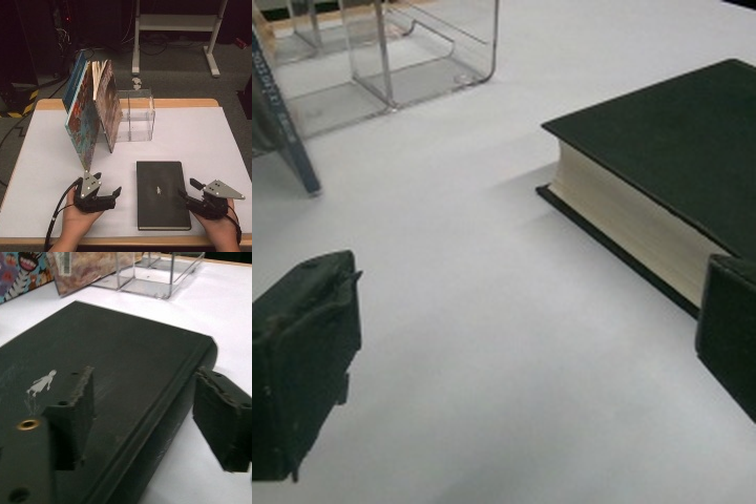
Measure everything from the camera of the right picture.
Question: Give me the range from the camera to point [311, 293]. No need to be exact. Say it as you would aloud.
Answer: Seventy-five millimetres

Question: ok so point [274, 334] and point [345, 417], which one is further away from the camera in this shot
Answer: Point [345, 417]

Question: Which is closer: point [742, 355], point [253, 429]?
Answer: Point [253, 429]

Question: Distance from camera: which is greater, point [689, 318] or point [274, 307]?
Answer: Point [689, 318]

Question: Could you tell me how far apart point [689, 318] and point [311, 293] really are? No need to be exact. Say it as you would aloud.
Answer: Two hundred ten millimetres

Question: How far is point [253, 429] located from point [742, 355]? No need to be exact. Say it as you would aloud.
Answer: Eighty-three millimetres

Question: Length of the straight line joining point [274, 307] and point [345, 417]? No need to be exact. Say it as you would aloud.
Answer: One hundred twenty-four millimetres

